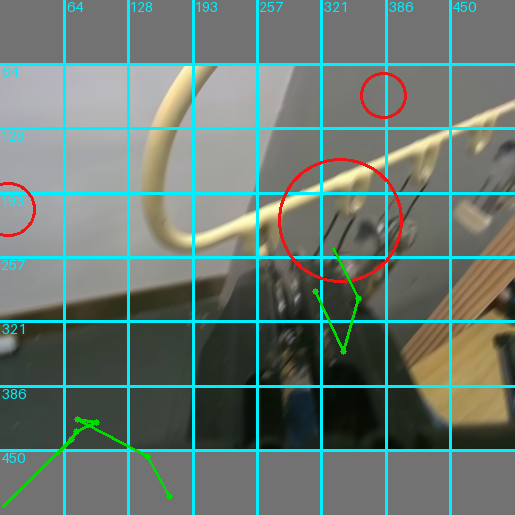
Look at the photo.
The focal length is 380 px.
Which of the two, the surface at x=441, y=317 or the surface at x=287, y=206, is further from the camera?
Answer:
the surface at x=441, y=317
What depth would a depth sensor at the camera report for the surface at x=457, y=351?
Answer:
about 45.5cm
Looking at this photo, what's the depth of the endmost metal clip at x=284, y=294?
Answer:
about 9.0cm
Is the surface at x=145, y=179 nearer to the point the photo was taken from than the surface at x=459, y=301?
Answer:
yes
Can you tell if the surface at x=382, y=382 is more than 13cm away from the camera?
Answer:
no
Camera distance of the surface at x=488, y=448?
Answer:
about 4.7cm
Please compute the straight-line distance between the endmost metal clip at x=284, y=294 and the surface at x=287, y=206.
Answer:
about 3.0cm
